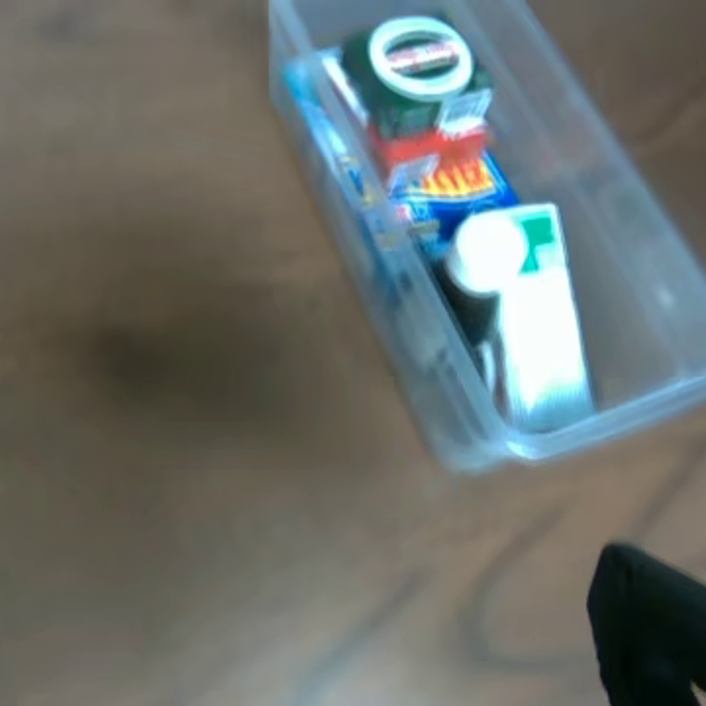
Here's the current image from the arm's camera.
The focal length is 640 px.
Query: To grab the container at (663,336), do I steer left or right?
Result: right
Query: At what distance from the camera does the container appear? Report lengths in centimetres. Just the number.
Result: 31.9
